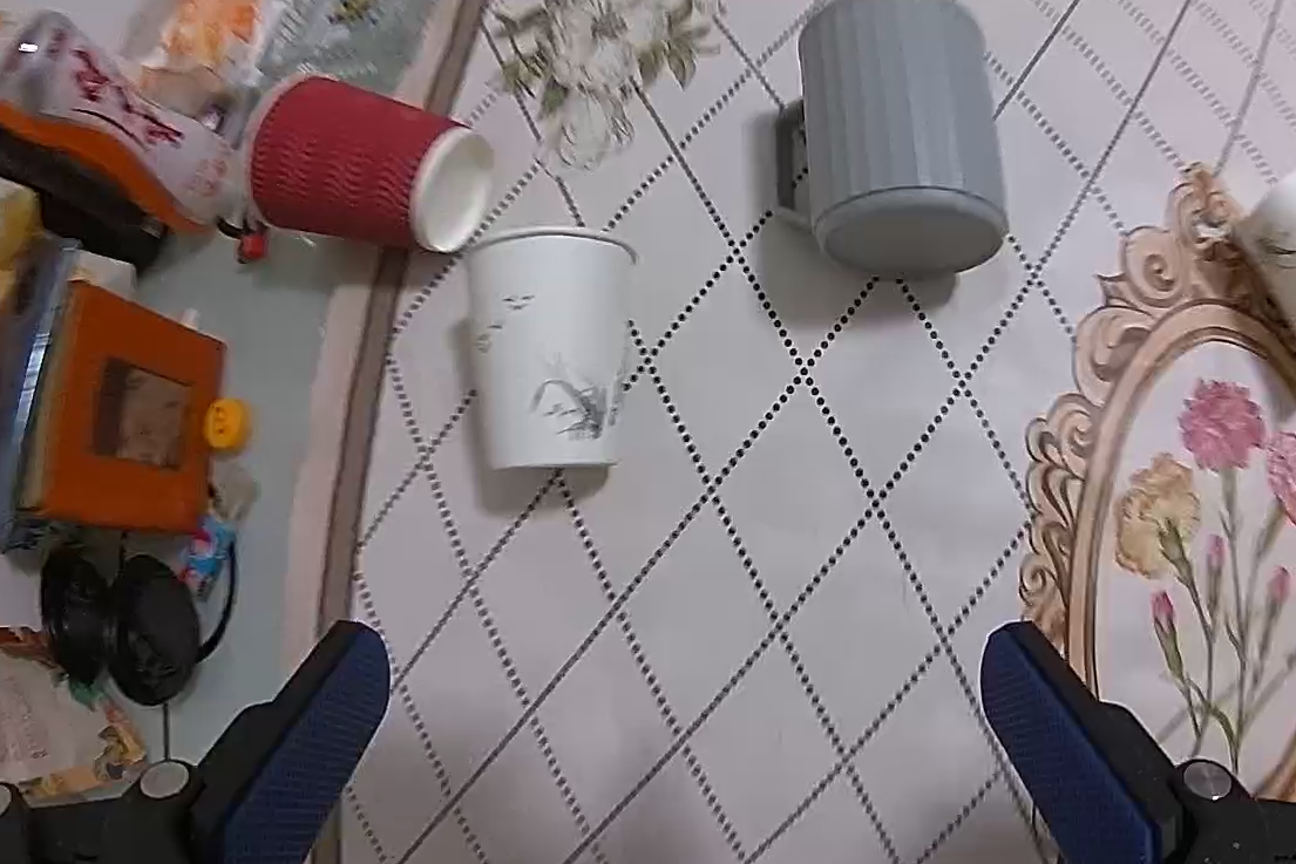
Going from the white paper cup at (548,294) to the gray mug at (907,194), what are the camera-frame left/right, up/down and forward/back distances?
Right by 12.9 cm / up by 3.4 cm / back by 2.1 cm

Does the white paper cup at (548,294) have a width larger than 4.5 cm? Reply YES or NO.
YES

